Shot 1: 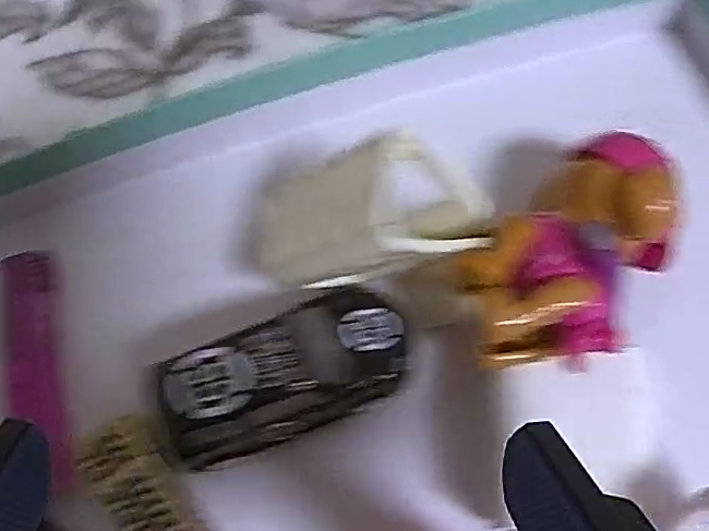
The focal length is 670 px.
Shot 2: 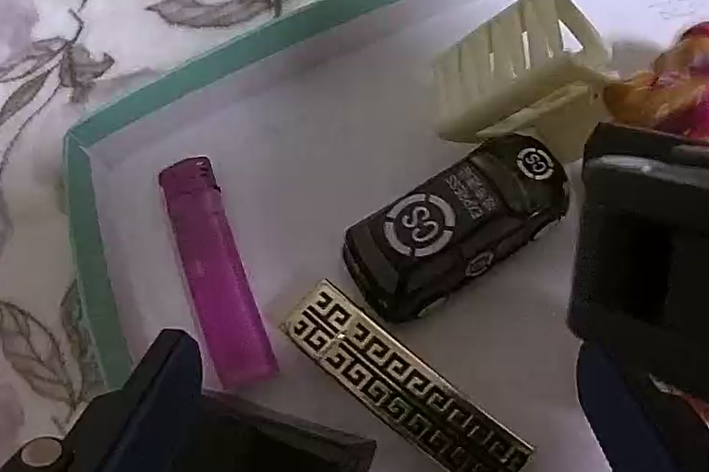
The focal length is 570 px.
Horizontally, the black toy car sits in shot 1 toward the left.
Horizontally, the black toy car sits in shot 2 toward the right.
